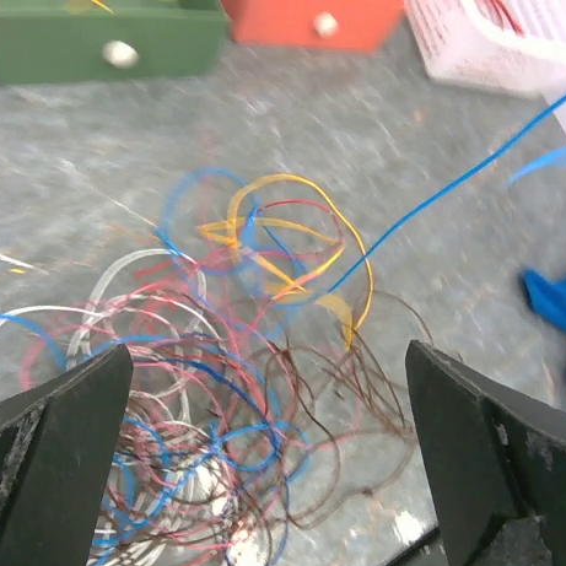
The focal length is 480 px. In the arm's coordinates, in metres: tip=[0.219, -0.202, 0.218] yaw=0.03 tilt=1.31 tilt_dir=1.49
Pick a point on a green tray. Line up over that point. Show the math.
Green tray: at (41, 39)
Going straight down, the gripper lands at: (153, 436)
Gap right in the picture ~ -0.114 m
Gap up in the picture ~ 0.263 m
Picture right, in the arm's axes = (cos(yaw), sin(yaw)) = (cos(0.03), sin(0.03)) = (1.000, 0.030)
Picture up, in the arm's axes = (-sin(yaw), cos(yaw)) = (-0.030, 1.000)
Move = gap right * picture right + gap up * picture up = -0.114 * (1.000, 0.030) + 0.263 * (-0.030, 1.000) = (-0.122, 0.260) m
New position = tip + move = (0.219, -0.202) + (-0.122, 0.260) = (0.097, 0.058) m
Length of the move = sqrt((-0.122)**2 + 0.260**2) = 0.287 m
Lined up before moving (within 0.02 m)? 0.287 >= 0.02, so no
